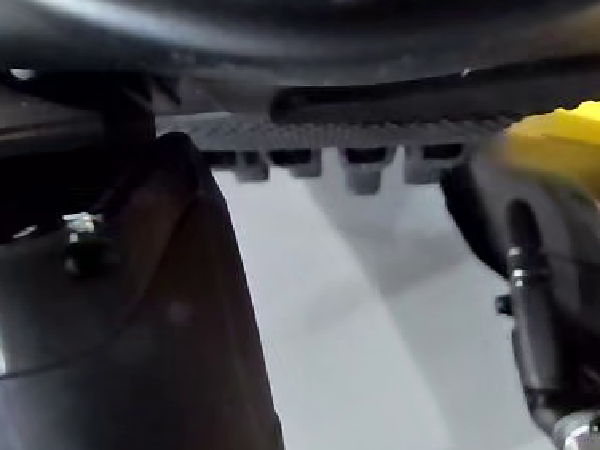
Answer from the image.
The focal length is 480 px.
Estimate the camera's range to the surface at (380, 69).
Roughly 2in.

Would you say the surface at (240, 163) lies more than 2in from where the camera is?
Yep

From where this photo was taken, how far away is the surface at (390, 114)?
3in.

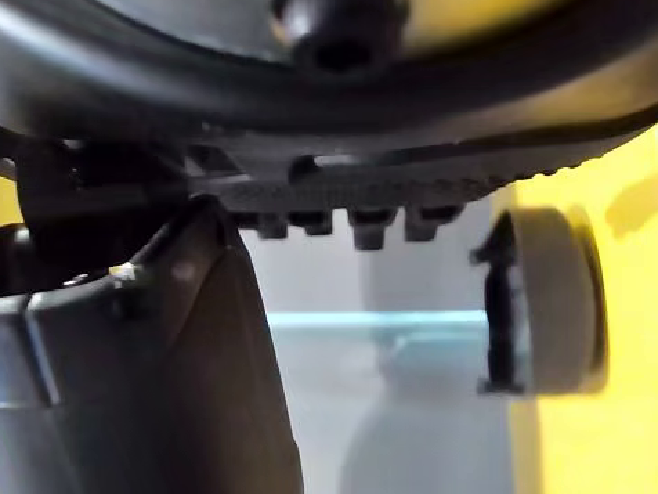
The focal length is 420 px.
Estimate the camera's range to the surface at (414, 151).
Roughly 3in.

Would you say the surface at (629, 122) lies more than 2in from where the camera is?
Yep

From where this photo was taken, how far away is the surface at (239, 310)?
3in.

